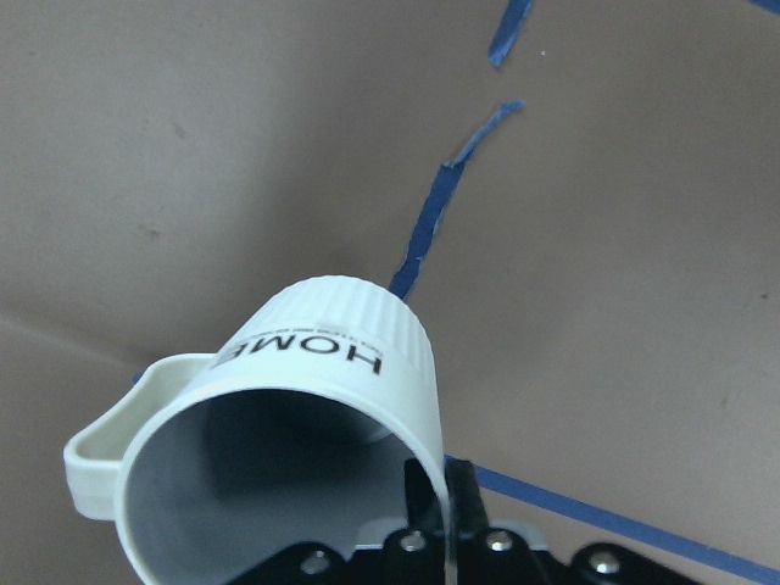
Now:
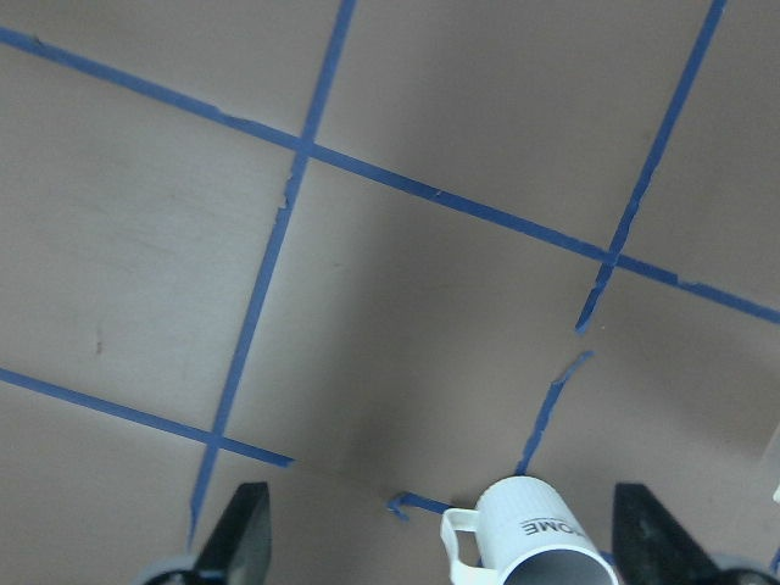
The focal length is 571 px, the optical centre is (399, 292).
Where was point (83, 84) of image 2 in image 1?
out of view
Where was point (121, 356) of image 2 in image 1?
out of view
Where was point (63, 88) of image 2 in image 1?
out of view
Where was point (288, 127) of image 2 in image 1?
out of view
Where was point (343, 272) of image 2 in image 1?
out of view
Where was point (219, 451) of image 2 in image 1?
out of view
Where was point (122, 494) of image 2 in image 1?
out of view
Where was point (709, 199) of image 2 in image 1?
out of view
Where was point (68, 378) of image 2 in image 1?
out of view
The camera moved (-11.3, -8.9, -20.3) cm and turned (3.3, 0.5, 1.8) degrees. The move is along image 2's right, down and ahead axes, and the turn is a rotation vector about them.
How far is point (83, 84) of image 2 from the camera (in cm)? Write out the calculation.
Match in image 1: out of view, so can't triangulate
Depth by eye ≈ 38.4 cm
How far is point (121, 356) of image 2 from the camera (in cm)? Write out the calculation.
Match in image 1: out of view, so can't triangulate
Depth by eye ≈ 42.7 cm
